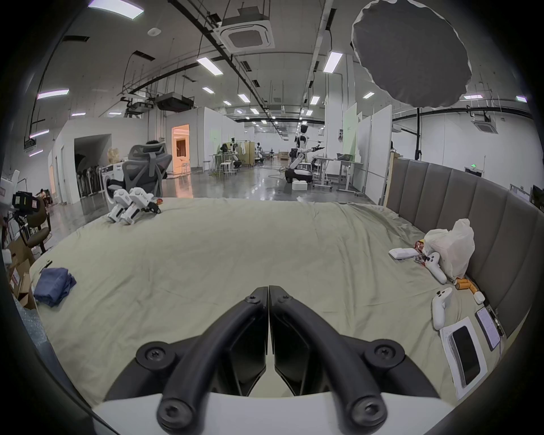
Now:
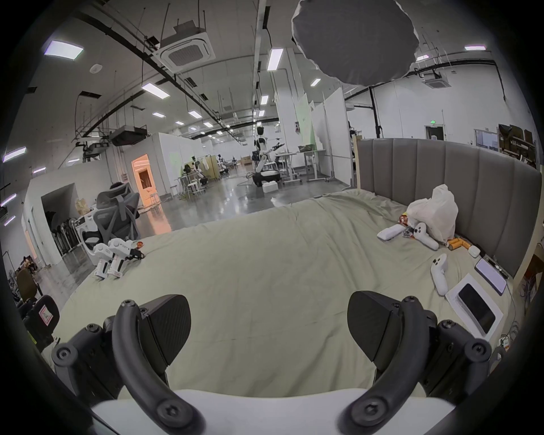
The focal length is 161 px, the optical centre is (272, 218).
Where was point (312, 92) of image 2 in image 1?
[363, 104]
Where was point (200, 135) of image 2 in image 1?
[245, 120]
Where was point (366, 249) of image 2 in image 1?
[375, 261]
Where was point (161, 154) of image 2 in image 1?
[202, 128]
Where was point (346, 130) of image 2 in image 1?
[387, 150]
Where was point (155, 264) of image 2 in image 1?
[169, 221]
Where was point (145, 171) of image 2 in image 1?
[183, 140]
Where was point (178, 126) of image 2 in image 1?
[225, 106]
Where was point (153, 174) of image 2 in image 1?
[190, 145]
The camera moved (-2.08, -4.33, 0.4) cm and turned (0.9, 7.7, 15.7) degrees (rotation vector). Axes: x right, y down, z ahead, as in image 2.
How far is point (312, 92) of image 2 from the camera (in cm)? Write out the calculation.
Match in image 1: (363, 104)
Lens distortion: too large to triangulate
Depth by eye ≈ 538.6 cm
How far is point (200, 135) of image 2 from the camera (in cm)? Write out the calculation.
Match in image 1: (245, 120)
Lens distortion: too large to triangulate
Depth by eye ≈ 611.4 cm
